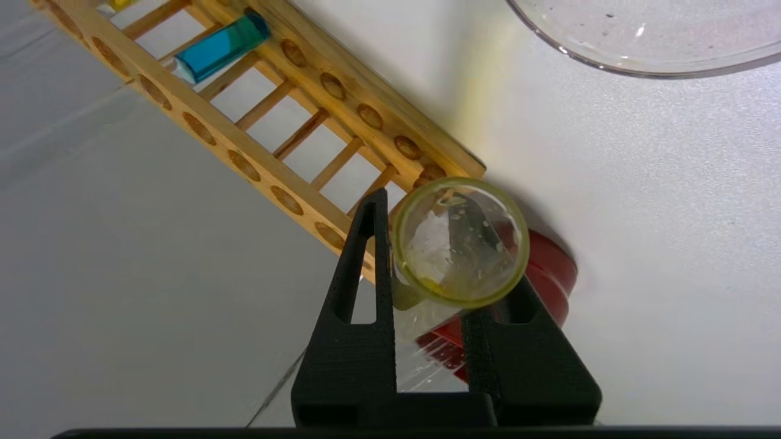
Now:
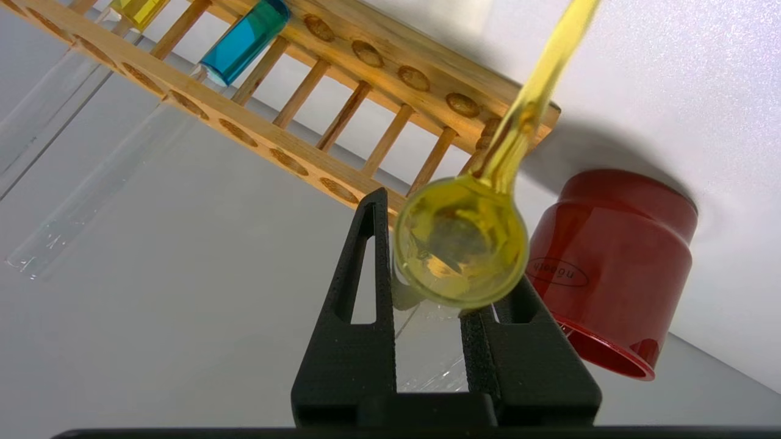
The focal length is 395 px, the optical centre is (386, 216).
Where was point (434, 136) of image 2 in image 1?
[377, 170]
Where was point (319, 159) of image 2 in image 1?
[275, 168]
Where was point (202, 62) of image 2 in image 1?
[176, 57]
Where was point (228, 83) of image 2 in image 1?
[197, 81]
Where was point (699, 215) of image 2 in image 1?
[578, 272]
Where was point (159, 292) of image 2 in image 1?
[54, 278]
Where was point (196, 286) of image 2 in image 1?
[100, 278]
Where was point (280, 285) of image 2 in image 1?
[196, 289]
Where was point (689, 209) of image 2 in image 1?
[570, 266]
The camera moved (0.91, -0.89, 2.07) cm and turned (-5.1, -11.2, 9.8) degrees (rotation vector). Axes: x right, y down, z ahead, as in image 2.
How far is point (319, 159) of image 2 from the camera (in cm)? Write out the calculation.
In image 1: (275, 168)
Lens distortion: small
Corrected for the turn = (275, 168) rotated by (5.1, 11.2, -9.8) degrees = (344, 147)
Disparity in x = 344 - 319 = 25 px
Pixels from centre = 344 - 386 = -42 px
Depth = (focal length * move right - pixels from centre * move ahead) / disparity = (395 * 0.91 - (-42) * 2.07) / 25 = (359.45 - (-86.94)) / 25 = 446.39 / 25 = 17.9 cm
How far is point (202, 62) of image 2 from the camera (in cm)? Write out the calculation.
In image 1: (176, 57)
Lens distortion: small
Corrected for the turn = (176, 57) rotated by (5.1, 11.2, -9.8) degrees = (236, 61)
Disparity in x = 236 - 202 = 34 px
Pixels from centre = 236 - 386 = -150 px
Depth = (focal length * move right - pixels from centre * move ahead) / disparity = (395 * 0.91 - (-150) * 2.07) / 34 = (359.45 - (-310.5)) / 34 = 669.95 / 34 = 19.7 cm
